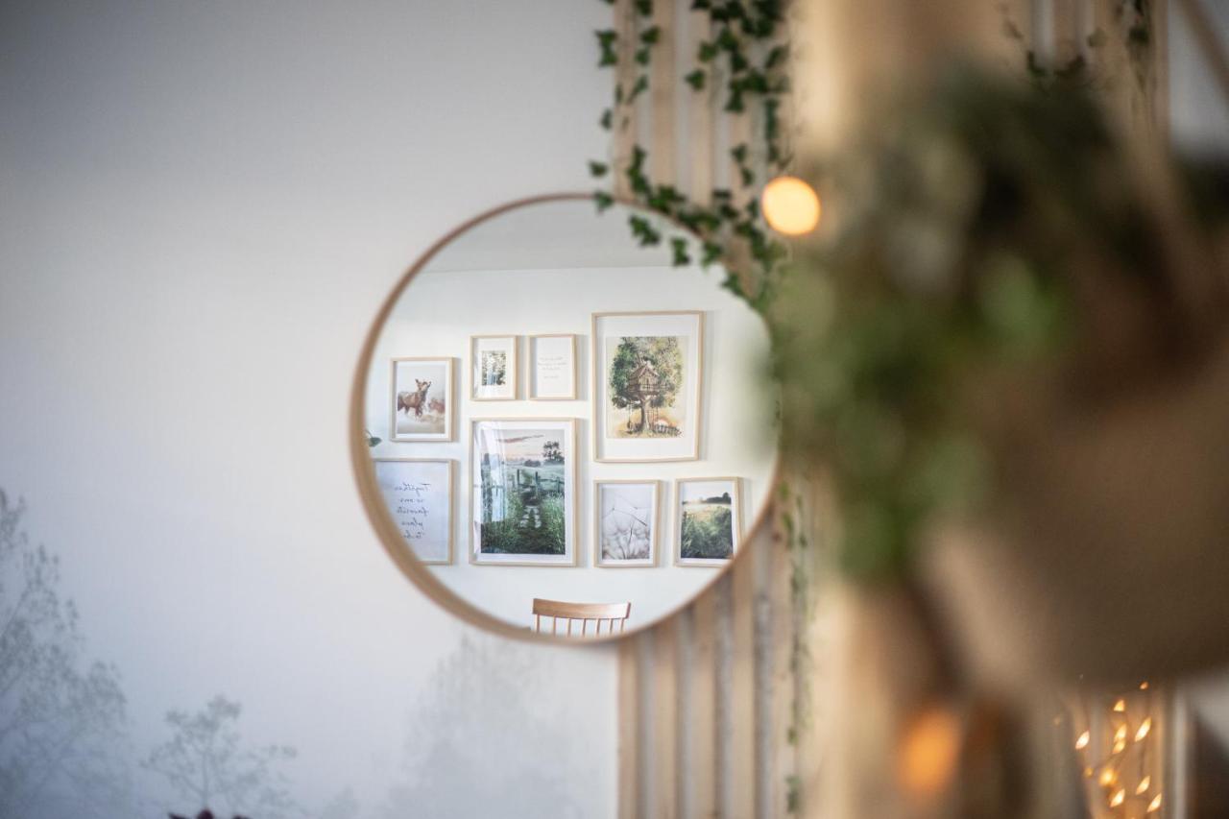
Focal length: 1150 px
How far from the camera would you say the wooden mirror frame near (385, 517) is? Roughly is fine.
=> 1.8 m
How far from the camera would you say the round mirror near (563, 421) is? Roughly is fine.
=> 1.8 m
How far from the camera would you say point (1204, 458) is? Roughly is fine.
=> 0.6 m
